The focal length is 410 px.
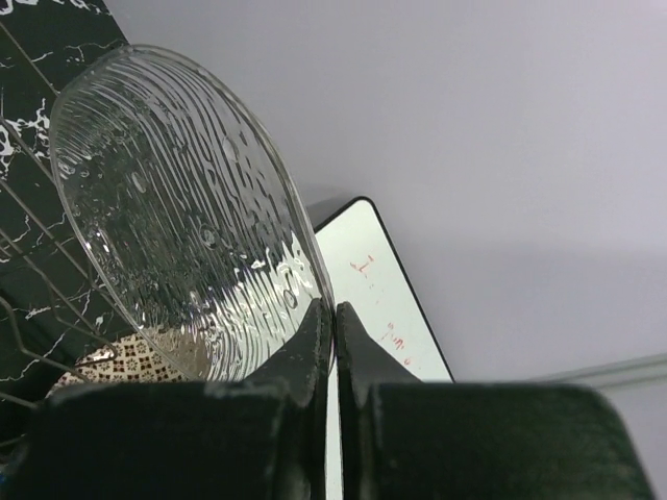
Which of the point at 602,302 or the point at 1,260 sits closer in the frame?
the point at 1,260

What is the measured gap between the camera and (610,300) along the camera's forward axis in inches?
22.52

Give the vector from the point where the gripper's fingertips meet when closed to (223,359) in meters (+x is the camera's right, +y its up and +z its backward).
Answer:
(-0.054, -0.032, -0.051)

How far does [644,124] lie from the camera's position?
17.76 inches

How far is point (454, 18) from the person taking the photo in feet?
1.432

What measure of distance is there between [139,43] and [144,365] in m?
0.418

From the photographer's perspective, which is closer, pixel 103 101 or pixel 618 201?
pixel 103 101

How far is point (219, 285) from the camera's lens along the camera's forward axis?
0.614 feet

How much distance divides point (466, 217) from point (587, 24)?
0.245m

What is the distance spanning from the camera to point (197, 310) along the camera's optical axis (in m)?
0.197

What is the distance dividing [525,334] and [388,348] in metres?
0.224

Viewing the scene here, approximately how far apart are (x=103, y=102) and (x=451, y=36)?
0.397 m

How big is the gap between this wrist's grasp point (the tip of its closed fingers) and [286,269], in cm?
3.3

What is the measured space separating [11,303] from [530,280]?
589 mm

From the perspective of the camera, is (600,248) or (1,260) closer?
(1,260)

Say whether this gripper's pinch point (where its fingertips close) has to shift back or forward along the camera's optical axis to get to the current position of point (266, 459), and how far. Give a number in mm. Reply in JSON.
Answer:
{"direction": "back", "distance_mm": 117}

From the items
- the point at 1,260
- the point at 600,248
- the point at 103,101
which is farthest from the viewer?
the point at 600,248

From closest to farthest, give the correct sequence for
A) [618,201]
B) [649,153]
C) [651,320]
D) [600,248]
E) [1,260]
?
[1,260] < [649,153] < [618,201] < [600,248] < [651,320]

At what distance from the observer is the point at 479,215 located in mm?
545

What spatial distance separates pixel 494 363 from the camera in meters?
0.669

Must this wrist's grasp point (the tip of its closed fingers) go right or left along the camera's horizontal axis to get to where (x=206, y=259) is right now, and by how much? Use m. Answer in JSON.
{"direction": "left", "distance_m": 0.057}

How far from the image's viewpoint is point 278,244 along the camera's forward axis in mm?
169

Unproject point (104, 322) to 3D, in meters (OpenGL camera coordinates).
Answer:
(-0.210, -0.061, -0.365)

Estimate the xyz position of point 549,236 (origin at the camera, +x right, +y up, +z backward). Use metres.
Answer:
(0.283, 0.023, -0.541)

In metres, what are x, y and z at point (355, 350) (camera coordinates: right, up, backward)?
(0.004, -0.022, -0.094)

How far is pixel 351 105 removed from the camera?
0.504 metres

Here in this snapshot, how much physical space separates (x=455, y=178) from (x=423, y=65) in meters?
0.144
